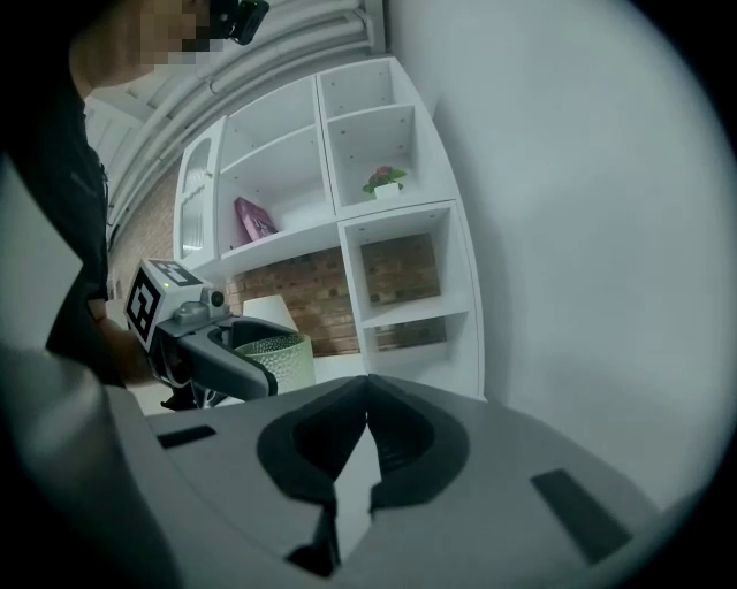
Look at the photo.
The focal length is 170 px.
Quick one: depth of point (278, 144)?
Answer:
Around 402 millimeters.
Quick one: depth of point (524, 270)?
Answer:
Around 360 millimeters.
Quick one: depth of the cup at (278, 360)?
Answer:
Around 128 millimeters.
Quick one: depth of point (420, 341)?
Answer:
Around 703 millimeters.
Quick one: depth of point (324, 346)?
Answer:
Around 745 millimeters.
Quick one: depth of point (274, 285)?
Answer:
Around 753 millimeters.
